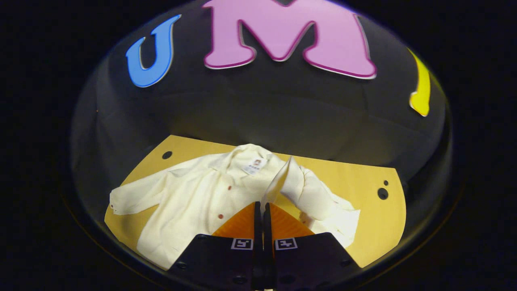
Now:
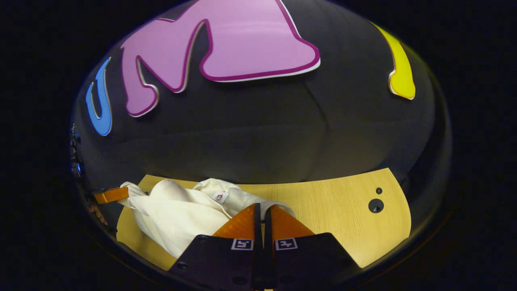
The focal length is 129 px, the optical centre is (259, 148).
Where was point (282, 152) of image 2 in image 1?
[328, 129]
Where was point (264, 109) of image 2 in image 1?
[331, 92]
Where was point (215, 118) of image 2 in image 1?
[292, 86]
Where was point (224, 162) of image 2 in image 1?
[276, 128]
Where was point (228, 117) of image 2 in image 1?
[303, 89]
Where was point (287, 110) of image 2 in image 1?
[345, 98]
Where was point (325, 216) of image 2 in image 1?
[345, 192]
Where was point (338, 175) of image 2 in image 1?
[357, 163]
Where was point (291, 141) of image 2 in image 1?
[338, 122]
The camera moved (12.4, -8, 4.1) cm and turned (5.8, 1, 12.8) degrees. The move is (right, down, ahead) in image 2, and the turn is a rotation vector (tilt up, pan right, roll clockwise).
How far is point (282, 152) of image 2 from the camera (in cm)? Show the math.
Match in image 1: (328, 129)
Lens distortion: too large to triangulate
Estimated depth ≈ 30.1 cm
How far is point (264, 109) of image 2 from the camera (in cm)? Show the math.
Match in image 1: (331, 92)
Lens distortion: too large to triangulate
Estimated depth ≈ 22.3 cm
